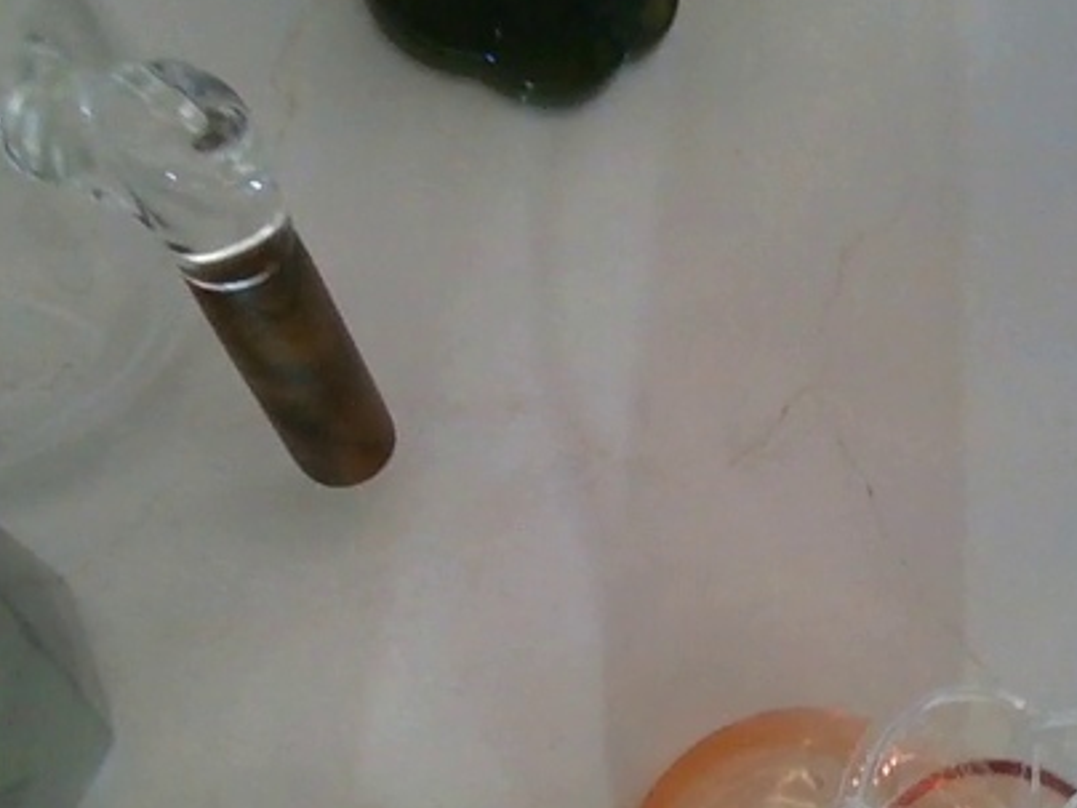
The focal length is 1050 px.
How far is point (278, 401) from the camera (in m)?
0.196
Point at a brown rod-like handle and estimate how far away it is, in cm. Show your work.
Position in the image: (265, 300)
Edges: (250, 385), (347, 334)
Apparent size = √((347 − 250)² + (385 − 334)²) = 110 px
True size ≈ 2.0 cm
Depth = focal length × true size ÷ apparent size = 1050 × 2.0 ÷ 110 = 19.1 cm
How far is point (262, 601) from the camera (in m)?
0.241
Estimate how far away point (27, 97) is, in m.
0.154
